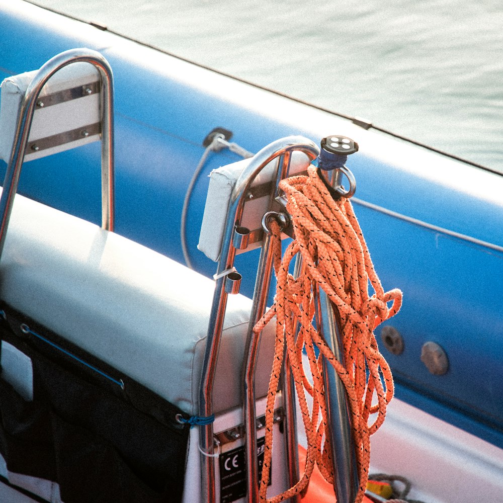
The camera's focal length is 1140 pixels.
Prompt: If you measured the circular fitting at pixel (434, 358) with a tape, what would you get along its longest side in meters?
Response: 0.09 m

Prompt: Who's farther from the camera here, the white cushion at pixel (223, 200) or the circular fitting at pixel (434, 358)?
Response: the circular fitting

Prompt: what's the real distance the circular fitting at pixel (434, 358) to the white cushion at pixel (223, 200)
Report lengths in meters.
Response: 0.96 m

